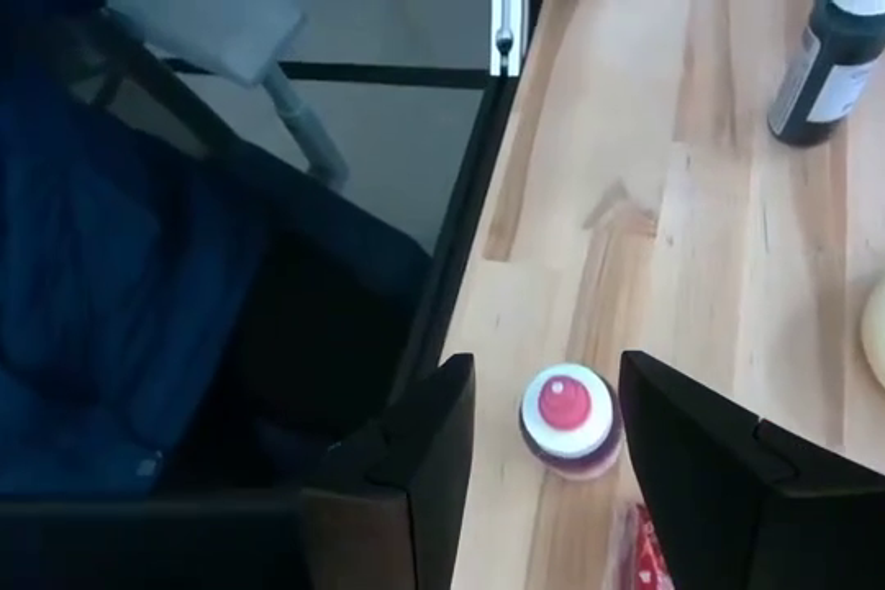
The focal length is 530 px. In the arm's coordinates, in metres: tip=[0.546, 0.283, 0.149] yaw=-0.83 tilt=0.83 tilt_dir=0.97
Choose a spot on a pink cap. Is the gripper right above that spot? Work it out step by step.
Pink cap: pixel (564, 402)
Going straight down, the gripper lands at: (590, 429)
Gap right in the image ≈ -0.006 m
Gap up in the image ≈ 0.007 m
Image right, in the arm's axes = (cos(yaw), sin(yaw)) = (cos(-0.83), sin(-0.83)) = (0.675, -0.738)
Image up, in the arm's axes = (-sin(yaw), cos(yaw)) = (0.738, 0.675)
Move = gap right * image right + gap up * image up = -0.006 * (0.675, -0.738) + 0.007 * (0.738, 0.675) = (0.001, 0.009) m
Goal = tip + move = (0.546, 0.283) + (0.001, 0.009) = (0.547, 0.292) m
Length of the move = sqrt(0.001^2 + 0.009^2) = 0.009 m
Lined up (within 0.02 m)? 0.009 < 0.02, so yes
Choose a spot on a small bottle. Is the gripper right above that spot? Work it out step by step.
Small bottle: pixel (851, 27)
Going straight down, the gripper lands at: (590, 429)
Gap right in the image ≈ 0.115 m
Gap up in the image ≈ 0.159 m
Image right, in the arm's axes = (cos(yaw), sin(yaw)) = (cos(-0.83), sin(-0.83)) = (0.675, -0.738)
Image up, in the arm's axes = (-sin(yaw), cos(yaw)) = (0.738, 0.675)
Move = gap right * image right + gap up * image up = 0.115 * (0.675, -0.738) + 0.159 * (0.738, 0.675) = (0.195, 0.022) m
Goal = tip + move = (0.546, 0.283) + (0.195, 0.022) = (0.741, 0.305) m
Length of the move = sqrt(0.195^2 + 0.022^2) = 0.196 m
Lined up (within 0.02 m)? 0.196 >= 0.02, so no
